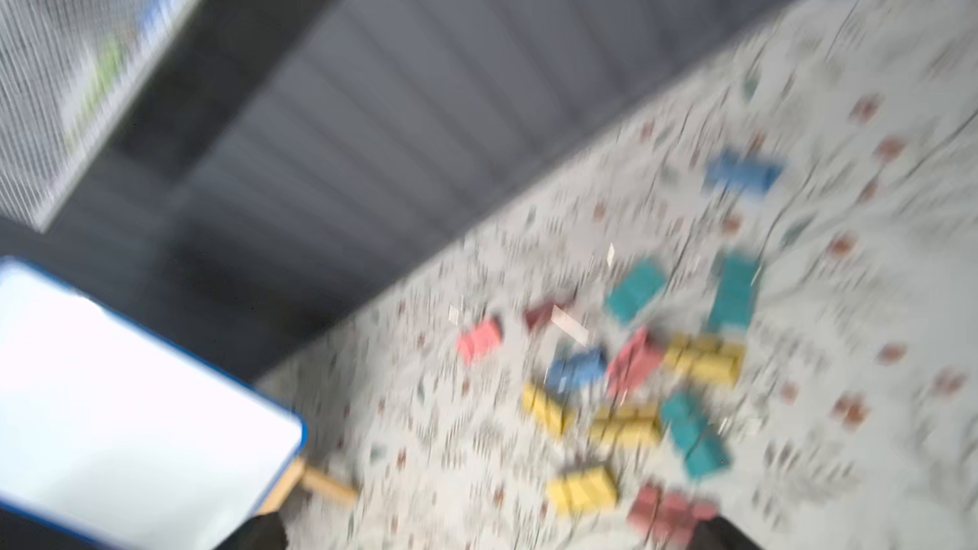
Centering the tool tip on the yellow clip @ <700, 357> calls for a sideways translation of 0.15 metres to the right.
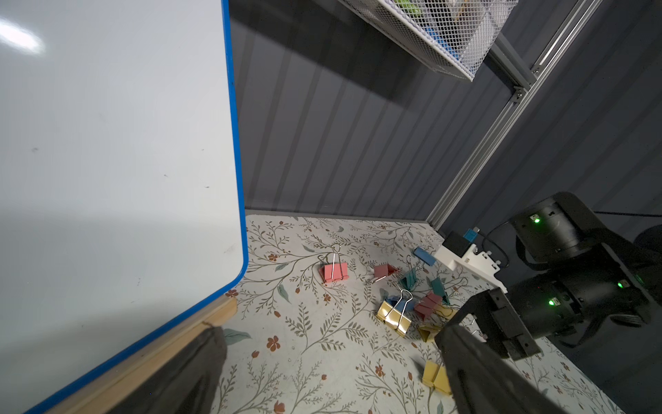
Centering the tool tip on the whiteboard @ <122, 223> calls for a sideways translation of 0.12 metres to the left.
